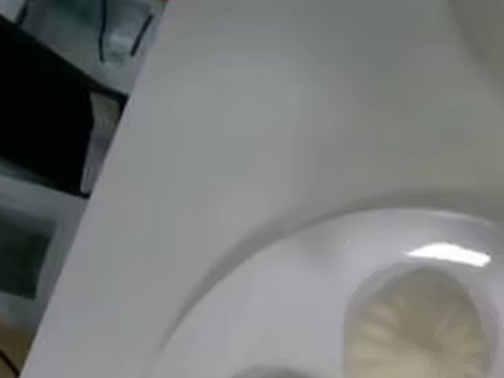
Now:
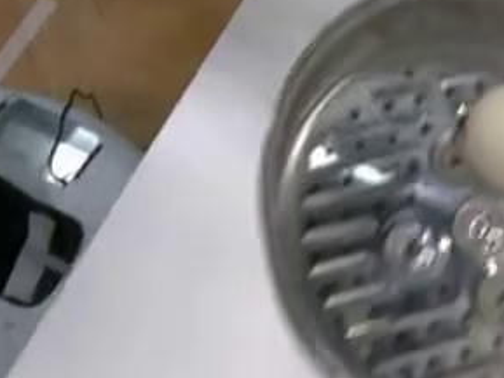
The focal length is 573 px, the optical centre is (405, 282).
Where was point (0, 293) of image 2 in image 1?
[78, 190]
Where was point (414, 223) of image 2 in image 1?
out of view
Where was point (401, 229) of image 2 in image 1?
out of view
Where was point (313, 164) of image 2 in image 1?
out of view
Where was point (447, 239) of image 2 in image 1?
out of view
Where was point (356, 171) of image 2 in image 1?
out of view
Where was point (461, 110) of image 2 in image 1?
out of view
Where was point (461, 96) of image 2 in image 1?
out of view
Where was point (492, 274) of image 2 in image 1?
out of view
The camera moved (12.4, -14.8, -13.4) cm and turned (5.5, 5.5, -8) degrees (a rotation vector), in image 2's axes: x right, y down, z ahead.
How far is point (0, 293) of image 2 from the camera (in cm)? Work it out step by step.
Match in image 1: (78, 190)
Lens distortion: small
Without the rotation = (78, 190) rotated by (-5.5, -5.5, 8) degrees = (20, 191)
Parallax in y = 191 - 293 = -102 px
Pixels from centre = 191 - 282 = -91 px
Depth = (focal length * move down - pixels from centre * move ahead) / parallax = (573 * (-14.8) - (-91) * (-13.4)) / (-102) = (-8480.4 - 1219.4) / (-102) = -9699.8 / (-102) = 95.1 cm
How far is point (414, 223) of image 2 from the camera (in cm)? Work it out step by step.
Match in image 1: out of view, so can't triangulate
Estimated depth ~ 40.2 cm
